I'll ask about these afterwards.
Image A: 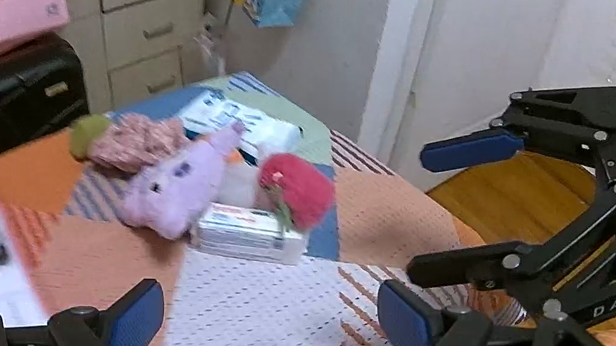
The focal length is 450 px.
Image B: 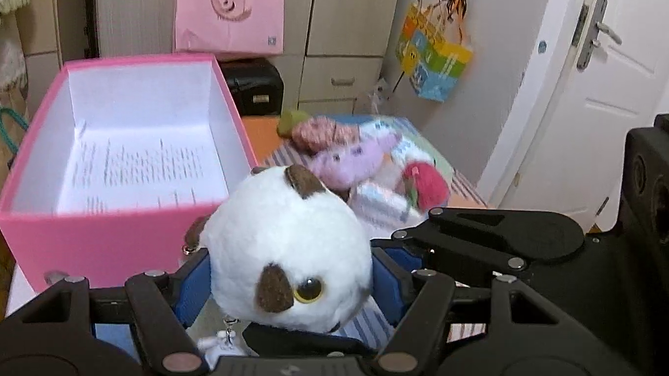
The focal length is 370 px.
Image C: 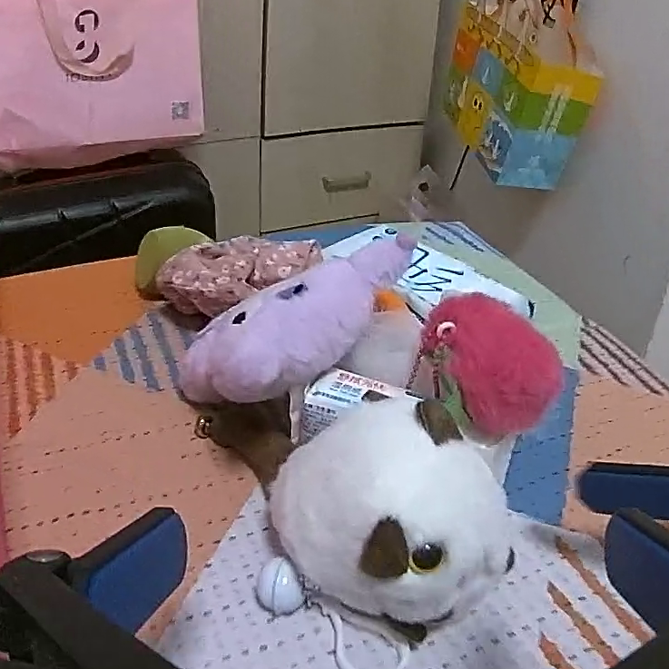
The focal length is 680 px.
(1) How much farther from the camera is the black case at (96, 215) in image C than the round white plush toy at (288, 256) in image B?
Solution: 0.707 metres
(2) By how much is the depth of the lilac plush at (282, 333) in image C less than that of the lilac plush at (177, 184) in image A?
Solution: 0.057 metres
